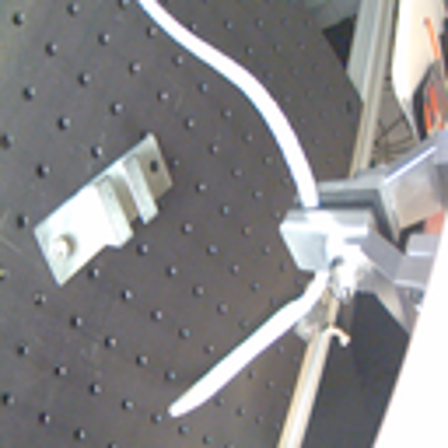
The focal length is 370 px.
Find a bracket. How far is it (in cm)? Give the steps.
Location: (103, 215)
Endpoints: (46, 261), (163, 167)
Apparent span = sqrt((163 - 46)^2 + (261 - 167)^2) = 150 px
True span ≈ 8.8 cm
Distance = focal length * true span / apparent span = 370 * 8.8 / 150 = 21.7 cm
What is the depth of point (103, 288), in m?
0.22
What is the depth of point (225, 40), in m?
0.28
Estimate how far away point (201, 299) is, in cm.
26.7
